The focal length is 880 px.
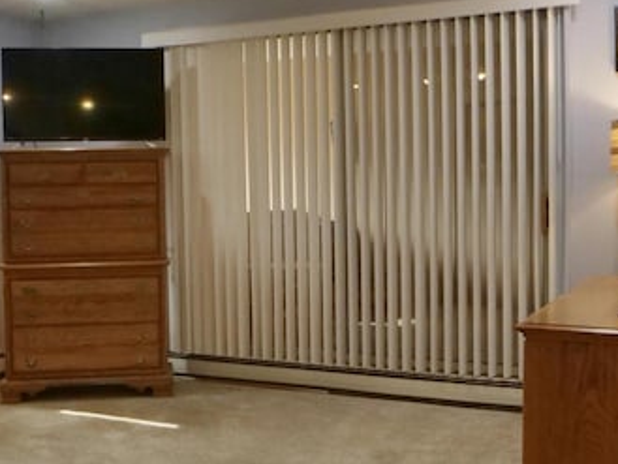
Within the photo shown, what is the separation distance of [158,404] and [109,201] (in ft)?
3.83

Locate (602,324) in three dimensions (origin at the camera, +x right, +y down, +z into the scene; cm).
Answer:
(86, 27, 260)

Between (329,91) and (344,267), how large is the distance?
39.9 inches

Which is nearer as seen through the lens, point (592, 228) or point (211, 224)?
point (592, 228)

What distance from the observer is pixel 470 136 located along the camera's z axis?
15.4 ft

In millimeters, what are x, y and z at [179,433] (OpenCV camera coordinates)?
(-625, 969, 4207)

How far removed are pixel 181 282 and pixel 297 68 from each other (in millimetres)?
1540

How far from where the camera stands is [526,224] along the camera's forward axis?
458 centimetres

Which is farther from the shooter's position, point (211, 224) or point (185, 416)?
point (211, 224)

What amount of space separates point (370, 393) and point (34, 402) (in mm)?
1880

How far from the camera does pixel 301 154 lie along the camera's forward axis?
16.8ft

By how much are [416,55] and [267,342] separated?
1.90 m

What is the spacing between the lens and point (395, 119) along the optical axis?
192 inches

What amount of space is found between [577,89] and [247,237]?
6.78 ft

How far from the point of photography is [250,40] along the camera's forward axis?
17.1 feet

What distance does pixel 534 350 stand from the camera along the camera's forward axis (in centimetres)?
259

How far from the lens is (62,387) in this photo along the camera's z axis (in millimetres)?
5096

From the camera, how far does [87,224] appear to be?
492cm

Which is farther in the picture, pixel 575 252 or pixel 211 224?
pixel 211 224

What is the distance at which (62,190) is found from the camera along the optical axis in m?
4.90

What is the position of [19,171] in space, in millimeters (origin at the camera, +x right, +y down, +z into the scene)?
(-1620, -336, 4870)
